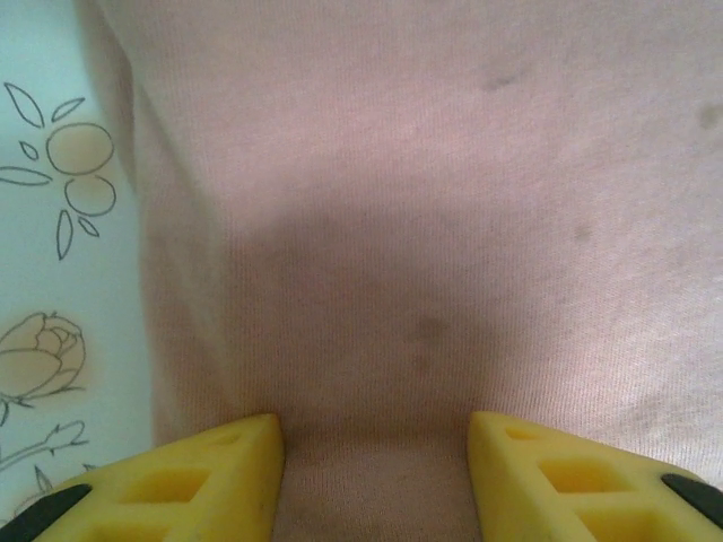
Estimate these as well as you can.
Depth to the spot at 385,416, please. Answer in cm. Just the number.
9.2
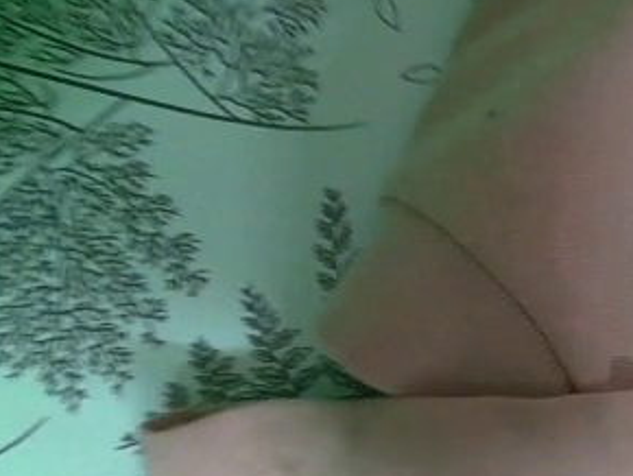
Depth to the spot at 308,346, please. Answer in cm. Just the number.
14.3
